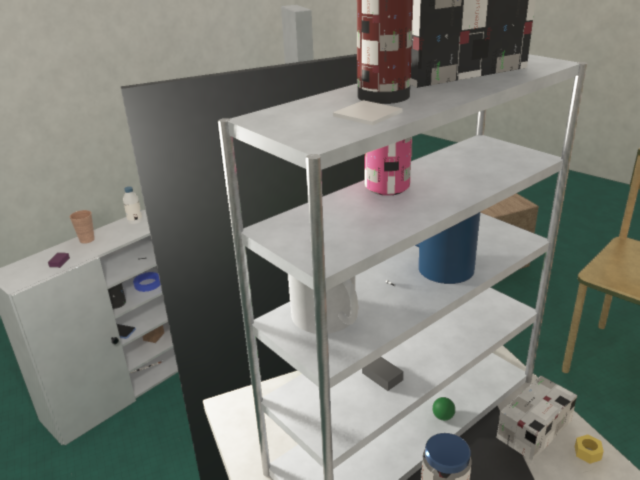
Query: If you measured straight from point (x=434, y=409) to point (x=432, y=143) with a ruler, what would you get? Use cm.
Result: 397.5 cm
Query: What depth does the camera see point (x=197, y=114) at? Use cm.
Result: 122.3 cm
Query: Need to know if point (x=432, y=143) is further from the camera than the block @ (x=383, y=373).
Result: yes
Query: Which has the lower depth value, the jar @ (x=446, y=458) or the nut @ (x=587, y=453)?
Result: the jar
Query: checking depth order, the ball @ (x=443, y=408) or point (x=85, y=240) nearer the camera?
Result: the ball @ (x=443, y=408)
